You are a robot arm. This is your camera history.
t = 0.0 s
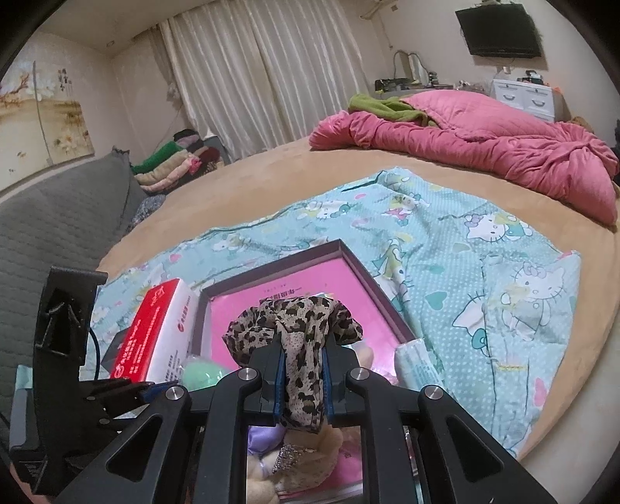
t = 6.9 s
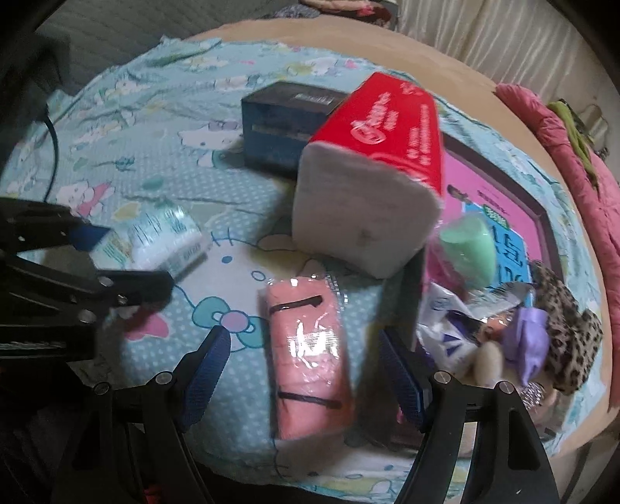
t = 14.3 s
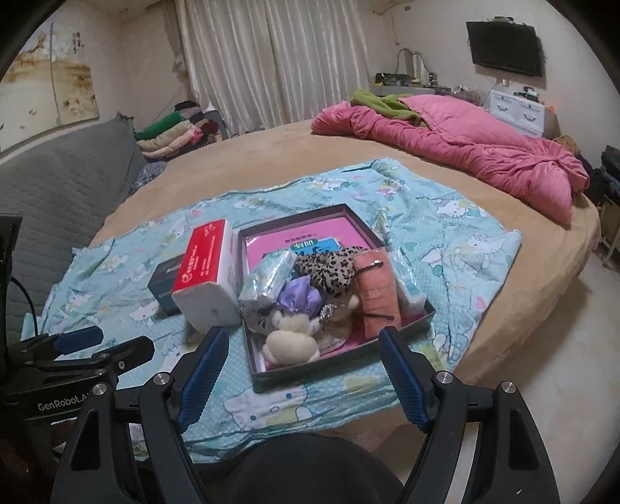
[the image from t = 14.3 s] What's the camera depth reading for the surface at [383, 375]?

24cm

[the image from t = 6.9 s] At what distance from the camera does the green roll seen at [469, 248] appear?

14cm

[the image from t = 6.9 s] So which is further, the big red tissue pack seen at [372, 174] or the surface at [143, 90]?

the surface at [143, 90]

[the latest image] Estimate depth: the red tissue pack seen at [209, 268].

30cm

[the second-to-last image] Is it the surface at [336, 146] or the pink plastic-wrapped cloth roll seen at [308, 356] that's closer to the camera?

the surface at [336, 146]

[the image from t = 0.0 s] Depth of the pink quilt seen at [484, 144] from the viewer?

42cm

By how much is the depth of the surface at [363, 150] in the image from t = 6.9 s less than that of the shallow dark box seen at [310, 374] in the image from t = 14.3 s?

16cm

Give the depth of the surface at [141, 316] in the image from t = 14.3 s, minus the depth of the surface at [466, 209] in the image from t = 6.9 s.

17cm

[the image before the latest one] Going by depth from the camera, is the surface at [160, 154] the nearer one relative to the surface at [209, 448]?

no

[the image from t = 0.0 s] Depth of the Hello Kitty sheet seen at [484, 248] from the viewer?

27cm

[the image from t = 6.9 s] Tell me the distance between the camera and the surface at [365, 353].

14cm

